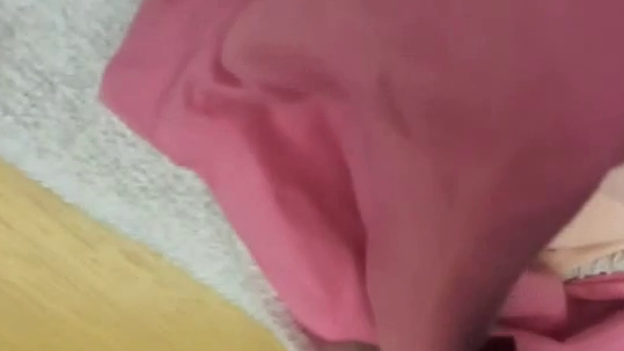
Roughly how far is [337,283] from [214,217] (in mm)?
65

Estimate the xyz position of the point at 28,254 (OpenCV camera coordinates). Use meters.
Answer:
(-0.098, 0.029, 0.324)

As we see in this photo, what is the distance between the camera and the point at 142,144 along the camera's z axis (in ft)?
0.950

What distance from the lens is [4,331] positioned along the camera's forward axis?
0.335 meters

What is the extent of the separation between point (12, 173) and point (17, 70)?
4.2 cm

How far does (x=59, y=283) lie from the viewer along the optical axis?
0.327 meters

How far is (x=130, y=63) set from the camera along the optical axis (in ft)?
0.871

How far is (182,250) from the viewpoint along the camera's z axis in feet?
0.986

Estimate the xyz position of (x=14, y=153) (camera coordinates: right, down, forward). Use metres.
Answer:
(-0.092, -0.006, 0.295)

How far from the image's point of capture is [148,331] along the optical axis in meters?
0.331

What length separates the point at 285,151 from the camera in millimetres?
238

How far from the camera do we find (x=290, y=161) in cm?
23.9

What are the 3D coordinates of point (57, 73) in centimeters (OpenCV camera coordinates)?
(-7.7, -3.0, 28.9)

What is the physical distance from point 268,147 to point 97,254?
0.362 ft

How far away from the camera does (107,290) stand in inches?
12.84
